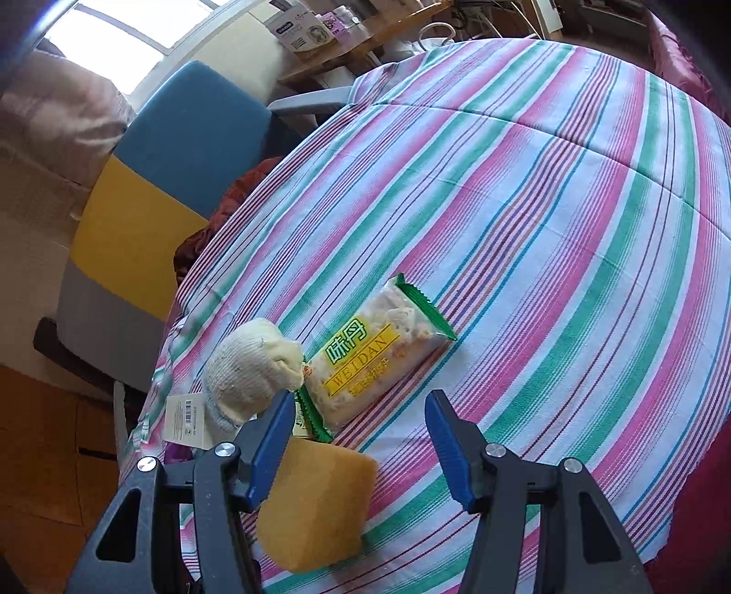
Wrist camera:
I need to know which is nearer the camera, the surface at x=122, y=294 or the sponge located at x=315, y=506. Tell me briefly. The sponge located at x=315, y=506 is in front.
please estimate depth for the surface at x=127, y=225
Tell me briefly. 23.4 inches or so.
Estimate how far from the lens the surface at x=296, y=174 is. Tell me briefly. The camera is 13.3 inches from the surface at x=296, y=174.
